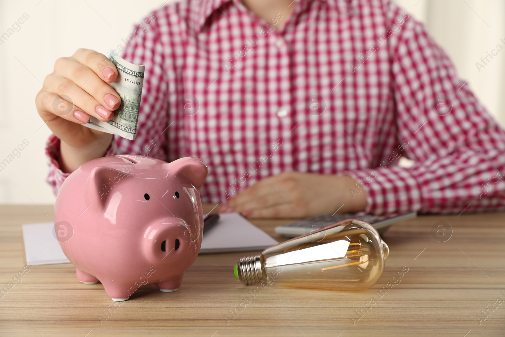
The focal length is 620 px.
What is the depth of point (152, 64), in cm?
102.7
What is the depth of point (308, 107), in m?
1.029
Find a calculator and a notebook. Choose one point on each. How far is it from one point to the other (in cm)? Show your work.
Calculator: pixel (338, 218), depth: about 72.5 cm
Notebook: pixel (212, 239), depth: about 66.6 cm
Difference in the image plane: about 14.3 cm
Depth difference = 72.5 - 66.6 = 5.9 cm
Distance = sqrt(difference in the image plane^2 + depth difference^2) = sqrt(14.3^2 + 5.9^2) = 15.5 cm
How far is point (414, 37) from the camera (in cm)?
103.3
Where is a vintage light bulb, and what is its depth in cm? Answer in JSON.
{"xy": [322, 260], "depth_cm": 51.9}
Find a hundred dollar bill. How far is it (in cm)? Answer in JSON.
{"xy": [128, 100], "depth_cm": 55.3}
